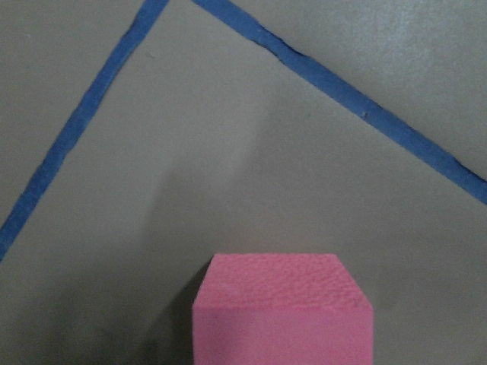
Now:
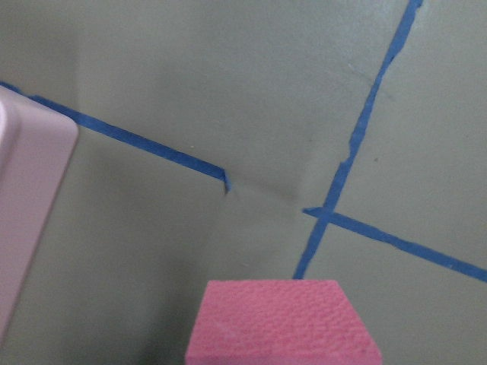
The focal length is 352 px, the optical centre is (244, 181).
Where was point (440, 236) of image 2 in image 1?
[363, 54]
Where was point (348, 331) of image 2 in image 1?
moved
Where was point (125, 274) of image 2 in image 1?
out of view
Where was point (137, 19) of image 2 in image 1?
out of view
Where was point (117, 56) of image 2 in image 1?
out of view
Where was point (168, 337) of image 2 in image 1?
out of view
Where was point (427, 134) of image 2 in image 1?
out of view
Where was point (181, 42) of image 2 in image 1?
out of view
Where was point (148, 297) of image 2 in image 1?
out of view
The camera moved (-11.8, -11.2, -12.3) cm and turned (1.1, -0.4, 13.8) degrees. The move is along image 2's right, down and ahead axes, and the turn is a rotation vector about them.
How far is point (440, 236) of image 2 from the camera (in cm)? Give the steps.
Match in image 1: (363, 54)
Lens distortion: small
Corrected for the turn = (363, 54) rotated by (-1.1, 0.4, -13.8) degrees = (332, 36)
Parallax in y = 36 - 236 = -200 px
Pixels from centre = 36 - 181 = -145 px
Depth = (focal length · move down - pixels from centre · move ahead) / parallax = (352 · (-11.2) - (-145) · (-12.3)) / (-200) = (-3942.4 - 1783.5) / (-200) = -5725.9 / (-200) = 28.6 cm
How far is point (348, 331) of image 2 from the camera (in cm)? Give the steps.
Match in image 1: it moved, so can't triangulate
Depth ≈ 13.9 cm
